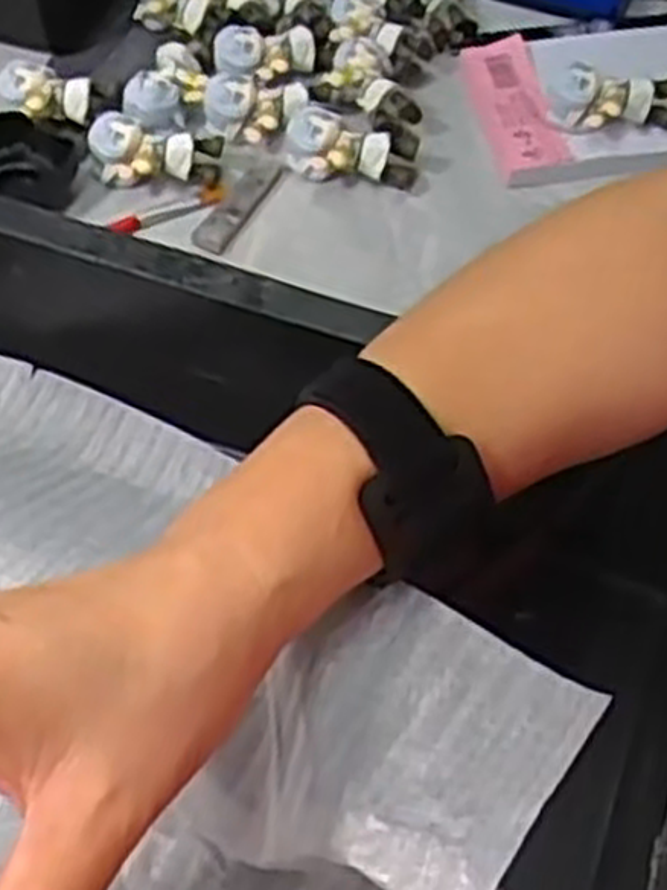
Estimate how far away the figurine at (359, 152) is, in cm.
56.9
